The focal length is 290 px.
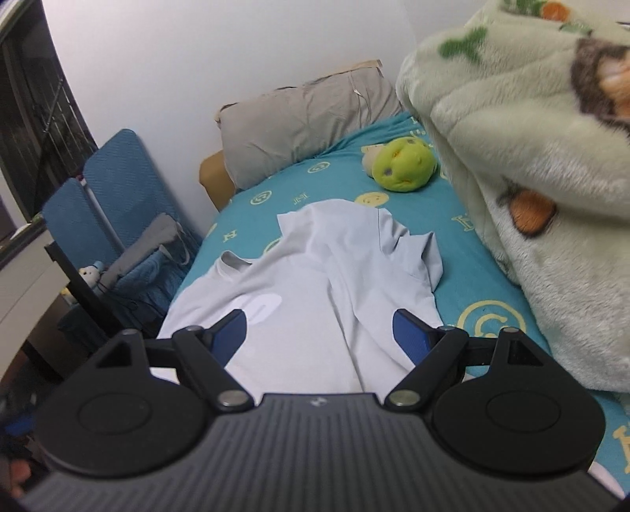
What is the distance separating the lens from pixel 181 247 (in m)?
0.998

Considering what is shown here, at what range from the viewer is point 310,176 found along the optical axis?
845 millimetres

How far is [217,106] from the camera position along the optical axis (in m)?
1.068

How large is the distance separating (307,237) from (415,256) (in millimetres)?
203

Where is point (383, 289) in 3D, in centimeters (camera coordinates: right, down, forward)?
(7.1, 5.0, 31.8)

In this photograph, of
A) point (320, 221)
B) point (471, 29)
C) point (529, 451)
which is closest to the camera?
point (529, 451)

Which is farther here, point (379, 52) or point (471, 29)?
point (379, 52)

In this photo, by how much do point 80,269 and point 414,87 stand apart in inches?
58.48

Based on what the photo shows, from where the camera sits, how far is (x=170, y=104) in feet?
3.387

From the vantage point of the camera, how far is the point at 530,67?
0.429 feet

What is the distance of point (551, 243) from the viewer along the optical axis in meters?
0.157

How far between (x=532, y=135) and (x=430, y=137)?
190 millimetres

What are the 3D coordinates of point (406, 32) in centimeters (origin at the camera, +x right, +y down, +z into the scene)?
(38.3, -93.1, 100.5)

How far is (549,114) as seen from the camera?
0.123 m

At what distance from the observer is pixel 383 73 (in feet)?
3.551

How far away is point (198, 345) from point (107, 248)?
1.503 meters

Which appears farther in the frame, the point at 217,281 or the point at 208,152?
the point at 208,152

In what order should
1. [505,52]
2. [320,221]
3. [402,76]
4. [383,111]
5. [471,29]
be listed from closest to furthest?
1. [505,52]
2. [471,29]
3. [402,76]
4. [320,221]
5. [383,111]

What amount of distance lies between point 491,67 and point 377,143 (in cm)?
72.2

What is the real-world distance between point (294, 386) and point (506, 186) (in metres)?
0.260

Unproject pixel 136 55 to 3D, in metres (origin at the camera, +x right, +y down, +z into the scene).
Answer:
(-0.810, -0.828, 0.896)

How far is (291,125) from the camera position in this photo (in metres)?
0.951
